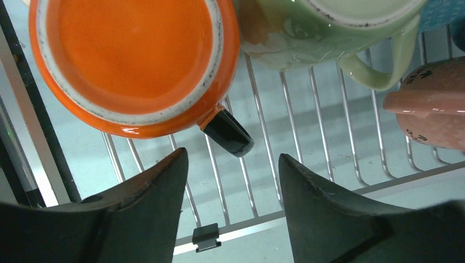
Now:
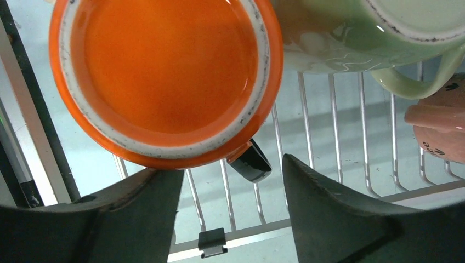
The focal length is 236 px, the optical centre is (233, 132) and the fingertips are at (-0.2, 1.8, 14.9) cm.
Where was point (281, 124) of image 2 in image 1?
[269, 122]
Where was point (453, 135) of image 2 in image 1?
[432, 118]
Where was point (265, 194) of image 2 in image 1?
[260, 192]
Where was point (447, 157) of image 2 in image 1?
[430, 142]
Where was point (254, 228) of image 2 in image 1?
[247, 221]
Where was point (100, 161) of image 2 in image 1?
[100, 168]
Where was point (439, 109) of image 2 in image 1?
[413, 94]
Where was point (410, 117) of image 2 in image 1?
[388, 104]
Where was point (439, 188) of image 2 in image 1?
[427, 173]
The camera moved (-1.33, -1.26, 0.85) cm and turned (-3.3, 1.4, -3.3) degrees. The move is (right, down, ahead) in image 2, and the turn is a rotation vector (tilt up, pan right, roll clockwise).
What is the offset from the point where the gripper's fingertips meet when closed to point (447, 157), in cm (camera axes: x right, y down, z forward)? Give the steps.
In image 1: (430, 142)
Lens distortion: small
With the camera's turn undone = (430, 142) rotated by (3.3, -1.4, 3.3) degrees = (420, 139)
Disparity in x = 420 - 447 = -27 px
Pixels from centre = 420 - 233 = 187 px
Depth = (focal length * move right - pixels from centre * move ahead) / disparity = (236 * (-1.33) - 187 * 0.85) / (-27) = (-313.88 - 158.95) / (-27) = -472.83 / (-27) = 17.5 cm
Right of the camera = (x - centre x) * depth / focal length = (447 - 233) * 17.5 / 236 = 15.9 cm
Down from the camera = (y - centre y) * depth / focal length = (157 - 132) * 17.5 / 236 = 1.9 cm
Offset = (right, down, depth) - fingertips = (15.9, 1.9, 17.5) - (-0.2, 1.8, 14.9) = (16.1, 0.1, 2.6) cm
Would closing now pinch that exact spot? no
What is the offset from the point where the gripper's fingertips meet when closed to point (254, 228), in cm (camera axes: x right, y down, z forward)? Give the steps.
In image 1: (247, 221)
Lens distortion: small
With the camera's turn undone = (247, 221) rotated by (3.3, -1.4, 3.3) degrees = (236, 206)
Disparity in y = 206 - 228 = -22 px
Pixels from centre = 206 - 132 = 74 px
Depth = (focal length * move down - pixels from centre * move ahead) / disparity = (236 * (-1.26) - 74 * 0.85) / (-22) = (-297.36 - 62.9) / (-22) = -360.26 / (-22) = 16.4 cm
Right of the camera = (x - centre x) * depth / focal length = (254 - 233) * 16.4 / 236 = 1.5 cm
Down from the camera = (y - centre y) * depth / focal length = (228 - 132) * 16.4 / 236 = 6.7 cm
Offset = (right, down, depth) - fingertips = (1.5, 6.7, 16.4) - (-0.2, 1.8, 14.9) = (1.7, 4.9, 1.5) cm
Would closing now pinch that exact spot? no
